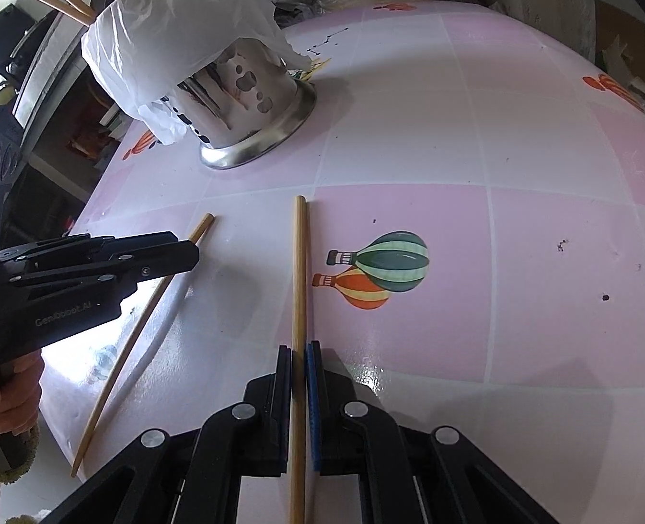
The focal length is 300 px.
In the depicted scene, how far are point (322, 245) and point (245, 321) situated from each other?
0.185 feet

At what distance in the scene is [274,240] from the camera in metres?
0.166

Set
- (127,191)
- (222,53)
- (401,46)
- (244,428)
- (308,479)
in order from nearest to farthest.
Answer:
1. (244,428)
2. (308,479)
3. (222,53)
4. (401,46)
5. (127,191)

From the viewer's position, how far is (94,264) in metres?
0.109

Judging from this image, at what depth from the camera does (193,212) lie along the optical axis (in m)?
0.214

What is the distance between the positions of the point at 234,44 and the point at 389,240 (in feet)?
0.522

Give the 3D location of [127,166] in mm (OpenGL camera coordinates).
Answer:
(-283, 147, -349)

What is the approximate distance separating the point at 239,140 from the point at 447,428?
0.221m

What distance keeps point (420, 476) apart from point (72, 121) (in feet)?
4.344

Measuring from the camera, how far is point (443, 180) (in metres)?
0.142

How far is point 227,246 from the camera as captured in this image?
0.590 ft

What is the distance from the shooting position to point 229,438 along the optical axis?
62 millimetres

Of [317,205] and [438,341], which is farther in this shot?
[317,205]

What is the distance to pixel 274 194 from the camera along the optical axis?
184mm

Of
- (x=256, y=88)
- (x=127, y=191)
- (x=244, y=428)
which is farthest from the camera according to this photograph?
(x=127, y=191)

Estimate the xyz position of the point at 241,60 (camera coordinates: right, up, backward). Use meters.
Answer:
(-0.050, 0.138, -0.160)

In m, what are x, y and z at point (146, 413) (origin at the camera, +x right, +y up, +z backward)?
(-0.110, -0.095, -0.143)

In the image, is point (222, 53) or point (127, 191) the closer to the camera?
point (222, 53)

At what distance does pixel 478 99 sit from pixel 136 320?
292mm

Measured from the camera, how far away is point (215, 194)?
0.696ft

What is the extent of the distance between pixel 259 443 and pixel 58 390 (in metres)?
0.278

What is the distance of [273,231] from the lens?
0.170 m

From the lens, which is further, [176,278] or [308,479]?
[176,278]
